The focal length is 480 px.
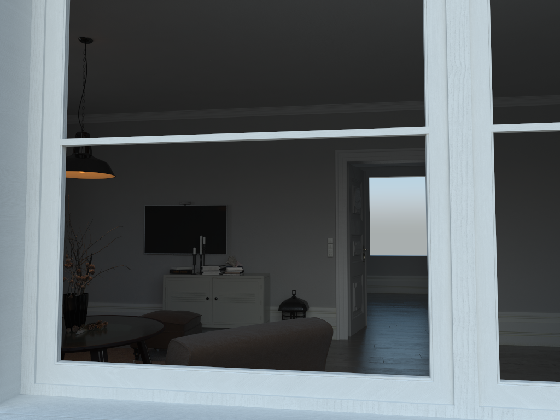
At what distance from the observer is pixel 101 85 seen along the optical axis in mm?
4970

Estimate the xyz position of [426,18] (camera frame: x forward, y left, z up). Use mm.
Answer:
(1201, -362, 467)

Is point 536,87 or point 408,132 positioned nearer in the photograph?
point 408,132

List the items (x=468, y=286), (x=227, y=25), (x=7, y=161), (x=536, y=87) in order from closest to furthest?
(x=468, y=286), (x=7, y=161), (x=227, y=25), (x=536, y=87)

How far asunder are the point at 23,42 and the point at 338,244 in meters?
4.63

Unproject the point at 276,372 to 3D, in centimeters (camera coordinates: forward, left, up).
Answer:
(121, 1, -41)

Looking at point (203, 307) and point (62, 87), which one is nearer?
point (62, 87)

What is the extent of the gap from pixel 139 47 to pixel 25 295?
3.11 m

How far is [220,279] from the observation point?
5.35 metres

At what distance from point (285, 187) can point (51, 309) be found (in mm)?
4592

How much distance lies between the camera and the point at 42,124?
4.41ft

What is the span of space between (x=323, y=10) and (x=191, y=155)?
10.3ft

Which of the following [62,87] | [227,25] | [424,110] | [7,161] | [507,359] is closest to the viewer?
[7,161]

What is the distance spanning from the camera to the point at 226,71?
4557 millimetres

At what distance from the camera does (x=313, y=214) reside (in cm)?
575

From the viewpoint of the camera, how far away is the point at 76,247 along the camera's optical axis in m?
6.20

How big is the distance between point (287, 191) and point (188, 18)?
2.73m

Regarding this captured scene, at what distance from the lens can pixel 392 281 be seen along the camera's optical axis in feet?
33.0

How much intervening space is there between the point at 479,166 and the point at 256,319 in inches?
172

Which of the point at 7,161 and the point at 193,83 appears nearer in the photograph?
the point at 7,161

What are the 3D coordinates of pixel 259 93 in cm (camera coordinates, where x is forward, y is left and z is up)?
(526, 22, 123)

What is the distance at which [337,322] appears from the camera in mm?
5597

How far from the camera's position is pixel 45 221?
4.36 feet
